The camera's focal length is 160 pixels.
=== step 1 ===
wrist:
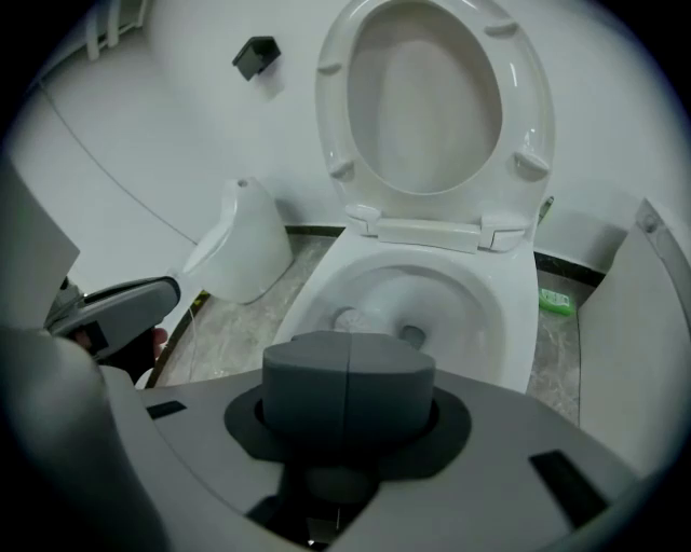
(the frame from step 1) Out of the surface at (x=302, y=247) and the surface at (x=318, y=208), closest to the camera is the surface at (x=318, y=208).
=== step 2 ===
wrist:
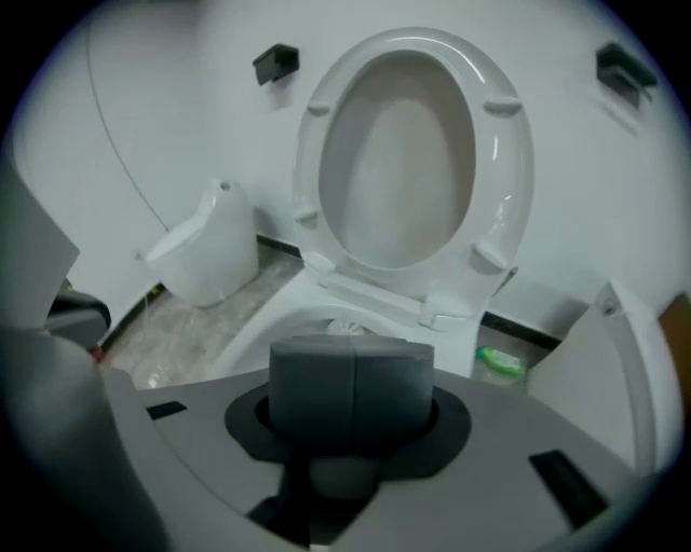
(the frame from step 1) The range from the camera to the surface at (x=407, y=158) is 23.9 cm.
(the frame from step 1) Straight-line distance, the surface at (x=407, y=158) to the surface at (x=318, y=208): 75.2 cm.
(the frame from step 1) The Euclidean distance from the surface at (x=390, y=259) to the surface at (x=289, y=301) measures 69.0 cm.
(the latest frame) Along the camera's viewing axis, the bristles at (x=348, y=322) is 30.7 cm out.
